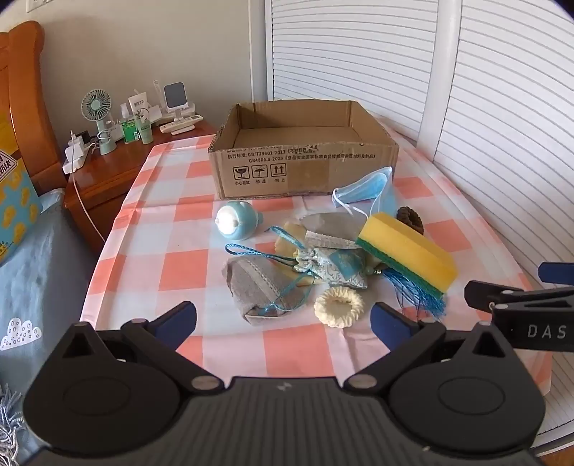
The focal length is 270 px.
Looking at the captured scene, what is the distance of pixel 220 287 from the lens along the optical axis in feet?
0.886

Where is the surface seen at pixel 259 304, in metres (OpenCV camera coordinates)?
(-0.023, 0.057, 0.234)

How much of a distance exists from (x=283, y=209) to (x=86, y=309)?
283 mm

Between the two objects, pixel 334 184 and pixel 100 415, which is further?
pixel 334 184

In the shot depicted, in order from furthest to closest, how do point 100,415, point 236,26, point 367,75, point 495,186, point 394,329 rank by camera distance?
1. point 236,26
2. point 367,75
3. point 495,186
4. point 394,329
5. point 100,415

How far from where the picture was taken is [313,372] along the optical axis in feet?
0.667

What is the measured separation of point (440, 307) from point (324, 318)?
125 millimetres

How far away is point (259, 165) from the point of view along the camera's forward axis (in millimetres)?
333

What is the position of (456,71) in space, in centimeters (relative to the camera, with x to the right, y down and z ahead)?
(32.3, -31.9, 34.8)

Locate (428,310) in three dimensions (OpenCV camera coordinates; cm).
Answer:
(14.5, 7.0, 23.6)

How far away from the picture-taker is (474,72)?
0.316 meters

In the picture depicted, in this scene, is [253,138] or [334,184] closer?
[334,184]

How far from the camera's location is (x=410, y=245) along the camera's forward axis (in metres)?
0.217

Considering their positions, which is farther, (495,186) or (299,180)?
(495,186)

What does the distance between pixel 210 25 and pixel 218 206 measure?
87.1 centimetres

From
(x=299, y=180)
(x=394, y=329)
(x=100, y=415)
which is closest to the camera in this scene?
(x=100, y=415)

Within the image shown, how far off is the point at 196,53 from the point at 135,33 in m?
0.261

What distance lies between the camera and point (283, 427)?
4.5 cm

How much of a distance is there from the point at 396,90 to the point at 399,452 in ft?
2.242

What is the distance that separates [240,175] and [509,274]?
0.387m

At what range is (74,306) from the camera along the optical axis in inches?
17.58

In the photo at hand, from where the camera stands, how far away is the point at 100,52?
0.580 m

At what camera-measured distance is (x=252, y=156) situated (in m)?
0.323
